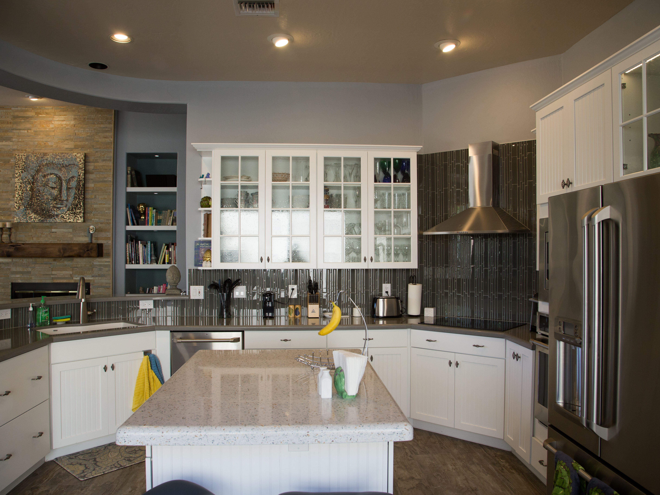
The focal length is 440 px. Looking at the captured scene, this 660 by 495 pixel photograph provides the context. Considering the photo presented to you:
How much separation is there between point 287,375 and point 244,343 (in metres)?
1.61

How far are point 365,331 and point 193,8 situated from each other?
7.82 feet

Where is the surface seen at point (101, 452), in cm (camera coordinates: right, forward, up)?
(-164, 322, -148)

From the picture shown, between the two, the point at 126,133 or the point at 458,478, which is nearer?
the point at 458,478

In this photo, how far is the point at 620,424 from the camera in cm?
176

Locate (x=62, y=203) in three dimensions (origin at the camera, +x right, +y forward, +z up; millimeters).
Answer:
(-3340, 5610, 556)

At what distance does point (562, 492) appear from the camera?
6.52 feet

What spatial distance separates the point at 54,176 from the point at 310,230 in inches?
148

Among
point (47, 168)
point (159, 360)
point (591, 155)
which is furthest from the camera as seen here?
point (47, 168)

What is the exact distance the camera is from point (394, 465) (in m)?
2.96

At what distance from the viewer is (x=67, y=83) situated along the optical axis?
3.89m

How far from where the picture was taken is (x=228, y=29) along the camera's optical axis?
10.4ft

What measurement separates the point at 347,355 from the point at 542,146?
2.19 meters

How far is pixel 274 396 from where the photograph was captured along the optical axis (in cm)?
174

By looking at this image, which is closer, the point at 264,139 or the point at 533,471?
the point at 533,471

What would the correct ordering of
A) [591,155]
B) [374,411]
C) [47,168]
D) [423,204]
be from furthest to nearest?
[47,168] > [423,204] > [591,155] > [374,411]

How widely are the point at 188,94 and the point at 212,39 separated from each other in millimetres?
1040

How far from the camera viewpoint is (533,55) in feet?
11.7

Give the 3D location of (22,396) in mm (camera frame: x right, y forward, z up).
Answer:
(-1885, 2760, -913)

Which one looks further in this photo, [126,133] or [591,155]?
[126,133]

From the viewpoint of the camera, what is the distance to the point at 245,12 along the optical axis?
2.91 metres

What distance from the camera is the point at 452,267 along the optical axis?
13.2 feet

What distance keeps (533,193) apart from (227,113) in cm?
287
